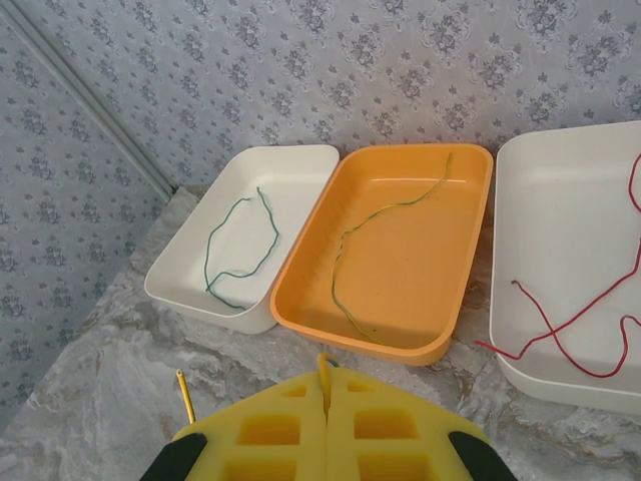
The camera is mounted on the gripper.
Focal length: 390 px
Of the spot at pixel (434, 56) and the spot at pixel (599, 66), the spot at pixel (434, 56) is higher.
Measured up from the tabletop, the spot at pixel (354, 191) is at 0.022 metres.
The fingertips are 0.385 metres off the tabletop.
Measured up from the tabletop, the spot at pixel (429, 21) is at 0.248 metres.
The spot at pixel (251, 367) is 0.000 metres above the tabletop.
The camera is 0.473 metres above the tabletop.
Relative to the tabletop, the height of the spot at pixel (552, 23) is 0.214 metres.
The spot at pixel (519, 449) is 0.000 metres above the tabletop.
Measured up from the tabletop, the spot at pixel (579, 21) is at 0.210 metres.
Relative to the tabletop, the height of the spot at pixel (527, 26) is 0.217 metres.
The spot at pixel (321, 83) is 0.188 metres above the tabletop.
